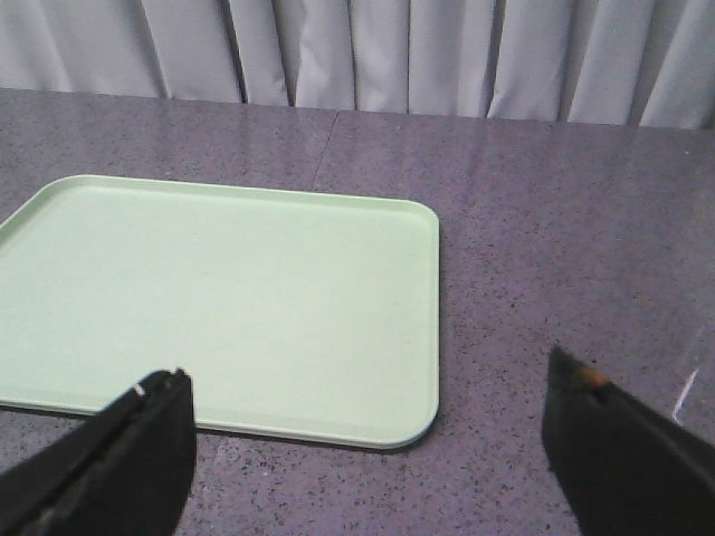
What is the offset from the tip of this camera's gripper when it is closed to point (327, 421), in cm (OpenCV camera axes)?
(-1.9, 6.9, 21.7)

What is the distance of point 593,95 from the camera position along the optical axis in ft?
2.22

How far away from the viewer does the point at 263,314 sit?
40.7 centimetres

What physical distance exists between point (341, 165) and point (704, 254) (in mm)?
353

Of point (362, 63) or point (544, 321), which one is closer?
point (544, 321)

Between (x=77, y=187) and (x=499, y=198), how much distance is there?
0.42m

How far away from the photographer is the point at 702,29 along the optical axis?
61.2 cm

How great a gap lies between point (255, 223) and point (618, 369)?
0.31 m

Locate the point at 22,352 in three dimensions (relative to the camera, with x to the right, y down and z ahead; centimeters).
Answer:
(-22.4, 6.6, 37.6)

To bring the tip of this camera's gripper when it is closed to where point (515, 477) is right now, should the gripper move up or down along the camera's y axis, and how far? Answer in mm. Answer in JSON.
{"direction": "down", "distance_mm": 92}

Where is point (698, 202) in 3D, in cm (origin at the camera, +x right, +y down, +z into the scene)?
(34.0, -5.2, 54.7)

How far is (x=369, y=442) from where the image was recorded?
31.7 cm

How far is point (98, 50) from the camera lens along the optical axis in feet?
2.37

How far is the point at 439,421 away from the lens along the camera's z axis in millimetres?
338

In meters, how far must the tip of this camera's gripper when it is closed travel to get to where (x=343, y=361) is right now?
0.26

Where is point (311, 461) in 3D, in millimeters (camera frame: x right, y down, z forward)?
(-24, 118, 315)

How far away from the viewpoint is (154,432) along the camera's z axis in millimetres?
97

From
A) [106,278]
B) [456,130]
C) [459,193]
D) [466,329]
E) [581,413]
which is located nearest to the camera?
[581,413]

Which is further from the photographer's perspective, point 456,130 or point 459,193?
point 456,130

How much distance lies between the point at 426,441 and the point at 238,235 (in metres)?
0.25

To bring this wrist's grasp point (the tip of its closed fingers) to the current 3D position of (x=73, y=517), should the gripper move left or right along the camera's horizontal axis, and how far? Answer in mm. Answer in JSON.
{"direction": "left", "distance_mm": 40}

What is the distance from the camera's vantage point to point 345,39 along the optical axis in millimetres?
680

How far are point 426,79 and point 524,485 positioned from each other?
1.720 feet

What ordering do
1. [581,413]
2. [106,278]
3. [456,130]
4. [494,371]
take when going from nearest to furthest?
[581,413] → [494,371] → [106,278] → [456,130]

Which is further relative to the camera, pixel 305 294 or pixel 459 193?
pixel 459 193

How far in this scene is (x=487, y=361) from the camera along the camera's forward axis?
37.7 centimetres

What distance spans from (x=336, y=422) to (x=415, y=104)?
49.6cm
